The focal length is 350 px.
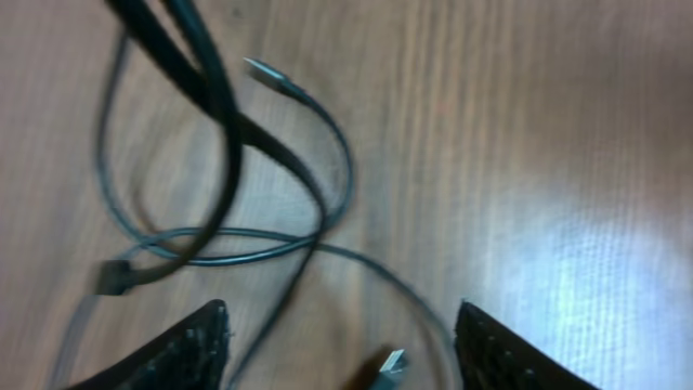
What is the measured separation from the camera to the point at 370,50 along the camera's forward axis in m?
0.214

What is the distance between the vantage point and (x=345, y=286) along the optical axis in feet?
0.639

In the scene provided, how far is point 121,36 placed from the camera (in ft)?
0.734

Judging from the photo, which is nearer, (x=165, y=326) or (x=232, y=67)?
(x=165, y=326)

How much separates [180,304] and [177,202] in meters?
0.059

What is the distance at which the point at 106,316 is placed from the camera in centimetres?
19.9

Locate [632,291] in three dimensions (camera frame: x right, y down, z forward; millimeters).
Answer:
(153, 52, 187)

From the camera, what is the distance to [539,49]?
0.208m

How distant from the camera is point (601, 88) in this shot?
0.203 m

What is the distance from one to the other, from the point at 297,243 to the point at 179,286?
0.072 meters

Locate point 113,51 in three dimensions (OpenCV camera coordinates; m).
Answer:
(-0.150, -0.092, 0.222)

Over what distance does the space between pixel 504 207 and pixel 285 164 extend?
127mm

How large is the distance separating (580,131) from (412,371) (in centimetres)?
16.4

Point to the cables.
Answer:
(231, 114)

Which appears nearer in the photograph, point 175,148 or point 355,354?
point 355,354

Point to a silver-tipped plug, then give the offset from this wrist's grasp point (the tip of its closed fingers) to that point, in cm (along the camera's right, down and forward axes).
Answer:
[392,366], offset (2.5, 5.8, 9.2)

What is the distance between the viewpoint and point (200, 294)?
7.80 inches

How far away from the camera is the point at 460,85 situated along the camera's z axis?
208 mm
